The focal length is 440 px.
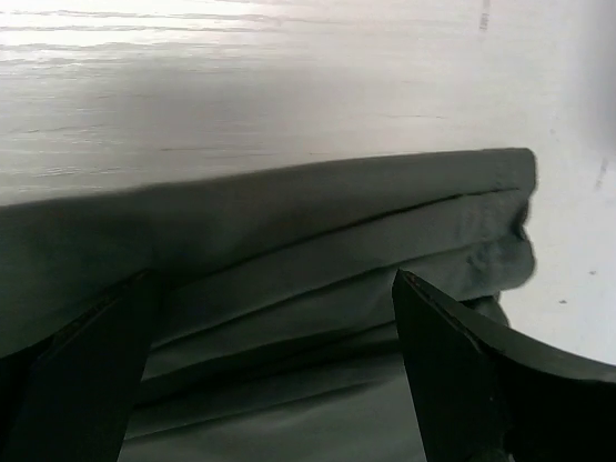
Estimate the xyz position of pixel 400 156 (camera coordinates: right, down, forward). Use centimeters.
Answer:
(3.6, -2.9, 17.1)

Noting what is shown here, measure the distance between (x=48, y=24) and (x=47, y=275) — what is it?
75 millimetres

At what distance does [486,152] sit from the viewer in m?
0.182

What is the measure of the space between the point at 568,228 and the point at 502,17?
110 millimetres

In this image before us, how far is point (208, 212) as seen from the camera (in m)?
0.146

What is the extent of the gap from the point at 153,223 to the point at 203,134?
34 millimetres

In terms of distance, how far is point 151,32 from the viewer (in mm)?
128

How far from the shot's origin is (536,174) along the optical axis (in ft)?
0.647

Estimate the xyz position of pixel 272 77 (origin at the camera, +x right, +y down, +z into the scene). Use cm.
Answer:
(-1.2, -5.1, 14.4)

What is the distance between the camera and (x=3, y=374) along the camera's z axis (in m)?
0.069

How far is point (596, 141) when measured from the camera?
0.667 ft

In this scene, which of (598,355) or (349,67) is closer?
(349,67)

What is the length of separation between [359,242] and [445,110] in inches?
2.43

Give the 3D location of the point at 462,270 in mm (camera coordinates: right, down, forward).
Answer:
(67, 17, 191)

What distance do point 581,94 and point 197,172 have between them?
0.167 meters

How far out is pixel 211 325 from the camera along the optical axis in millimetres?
157

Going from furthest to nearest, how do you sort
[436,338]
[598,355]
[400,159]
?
[598,355]
[400,159]
[436,338]

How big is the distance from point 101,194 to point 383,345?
0.127 metres

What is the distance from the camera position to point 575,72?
18.6cm

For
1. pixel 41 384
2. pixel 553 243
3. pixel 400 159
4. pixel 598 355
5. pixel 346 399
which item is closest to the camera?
pixel 41 384

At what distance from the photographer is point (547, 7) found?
6.71 inches

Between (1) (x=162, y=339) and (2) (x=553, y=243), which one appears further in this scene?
(2) (x=553, y=243)

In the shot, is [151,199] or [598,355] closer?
[151,199]
